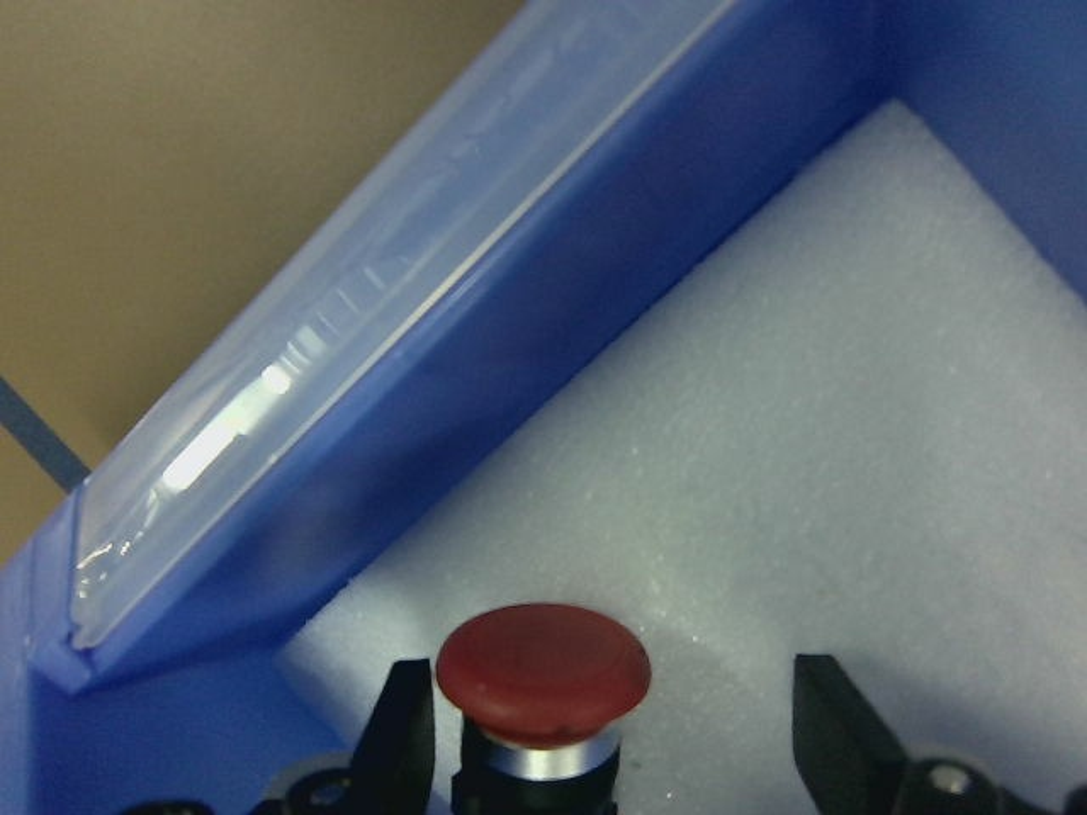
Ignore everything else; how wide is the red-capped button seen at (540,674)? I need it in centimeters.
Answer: I'd say 4.0cm.
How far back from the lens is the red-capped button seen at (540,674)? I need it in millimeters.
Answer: 141mm, roughly.
